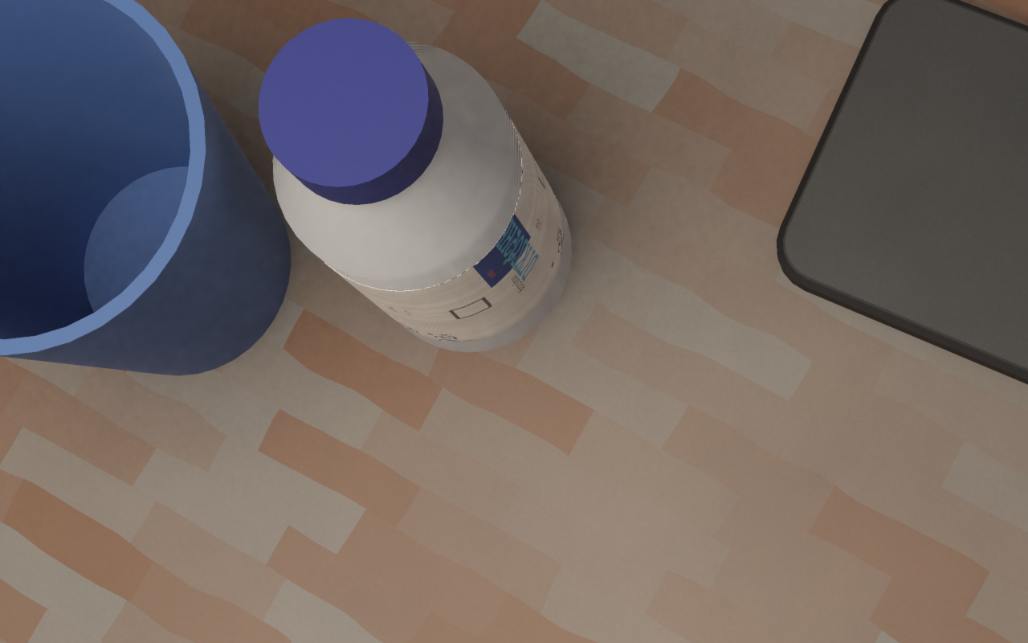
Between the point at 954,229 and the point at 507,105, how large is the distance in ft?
0.351

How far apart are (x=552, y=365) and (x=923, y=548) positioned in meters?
0.092

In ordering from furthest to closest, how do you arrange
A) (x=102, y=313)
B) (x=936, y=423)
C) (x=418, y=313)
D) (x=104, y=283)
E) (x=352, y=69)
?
(x=104, y=283)
(x=936, y=423)
(x=418, y=313)
(x=102, y=313)
(x=352, y=69)

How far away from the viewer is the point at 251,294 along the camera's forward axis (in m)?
0.429

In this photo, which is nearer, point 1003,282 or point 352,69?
point 352,69

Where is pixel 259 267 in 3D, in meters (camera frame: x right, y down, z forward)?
(-0.055, -0.012, 0.426)

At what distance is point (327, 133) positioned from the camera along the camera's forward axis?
336 mm

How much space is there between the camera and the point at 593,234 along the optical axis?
1.479ft

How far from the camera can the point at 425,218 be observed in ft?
1.167

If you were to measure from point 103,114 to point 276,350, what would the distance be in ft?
0.222

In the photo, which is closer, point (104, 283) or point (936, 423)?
point (936, 423)

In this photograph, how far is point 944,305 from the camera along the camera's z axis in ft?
1.400

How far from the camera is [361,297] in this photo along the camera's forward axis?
1.500 ft

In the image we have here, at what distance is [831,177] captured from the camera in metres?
0.436

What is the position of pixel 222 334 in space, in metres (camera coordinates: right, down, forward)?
(-0.064, 0.003, 0.430)

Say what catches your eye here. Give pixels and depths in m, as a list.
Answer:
- bottle (414,184): 0.348 m

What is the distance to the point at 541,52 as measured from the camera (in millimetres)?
461

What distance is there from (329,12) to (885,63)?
0.435 ft
